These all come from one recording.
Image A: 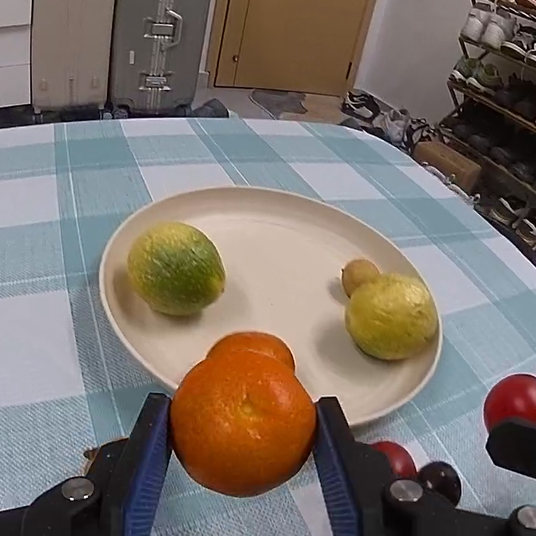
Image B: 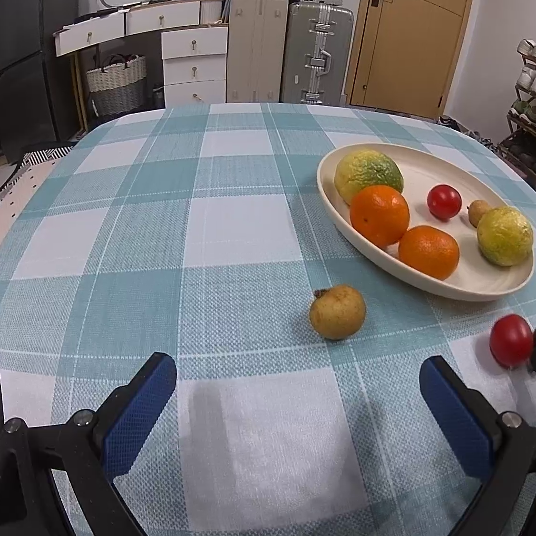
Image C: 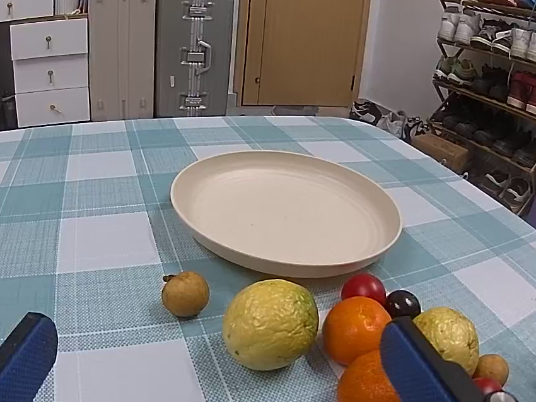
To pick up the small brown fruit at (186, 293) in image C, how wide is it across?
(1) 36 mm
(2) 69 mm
(1) 36 mm
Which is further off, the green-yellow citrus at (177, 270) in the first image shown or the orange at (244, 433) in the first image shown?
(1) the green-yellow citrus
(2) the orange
(1) the green-yellow citrus
